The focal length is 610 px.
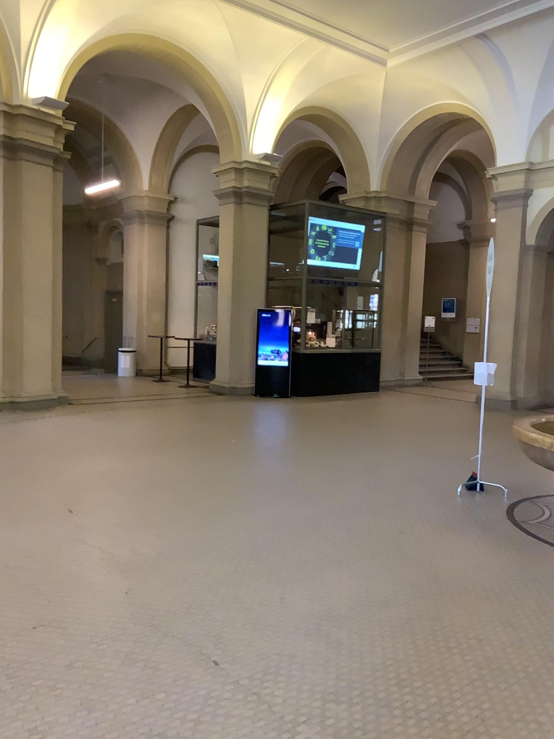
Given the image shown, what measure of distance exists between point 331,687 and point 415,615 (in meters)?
0.88

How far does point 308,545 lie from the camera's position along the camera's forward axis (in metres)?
4.40

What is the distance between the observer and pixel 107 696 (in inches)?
102

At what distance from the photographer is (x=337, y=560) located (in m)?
4.16

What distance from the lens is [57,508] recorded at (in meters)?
4.92

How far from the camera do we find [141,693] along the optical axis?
2625 millimetres

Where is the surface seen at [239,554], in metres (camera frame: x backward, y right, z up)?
(-4.18, -0.25, -1.31)

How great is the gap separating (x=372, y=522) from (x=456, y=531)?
2.11 ft

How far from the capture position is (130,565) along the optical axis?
391 centimetres

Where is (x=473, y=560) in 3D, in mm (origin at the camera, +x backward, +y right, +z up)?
(-4230, 1358, -1366)

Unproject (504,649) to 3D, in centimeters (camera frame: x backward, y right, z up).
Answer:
(-310, 115, -145)

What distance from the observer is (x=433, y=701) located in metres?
2.64

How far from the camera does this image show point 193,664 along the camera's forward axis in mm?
2852

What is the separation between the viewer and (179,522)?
4.74 meters
